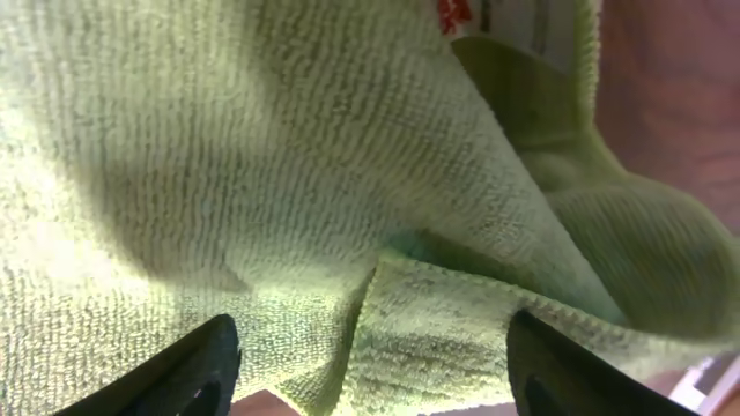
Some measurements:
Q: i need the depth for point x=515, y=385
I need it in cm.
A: Looks like 9.0 cm.
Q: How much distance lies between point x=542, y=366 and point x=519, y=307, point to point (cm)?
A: Around 2.2 cm, point to point.
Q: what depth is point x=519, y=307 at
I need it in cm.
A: About 9.6 cm from the camera.
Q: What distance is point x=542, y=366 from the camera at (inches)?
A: Approximately 2.9 in.
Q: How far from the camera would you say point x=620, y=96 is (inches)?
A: Roughly 7.4 in from the viewpoint.
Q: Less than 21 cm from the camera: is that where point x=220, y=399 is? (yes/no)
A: Yes
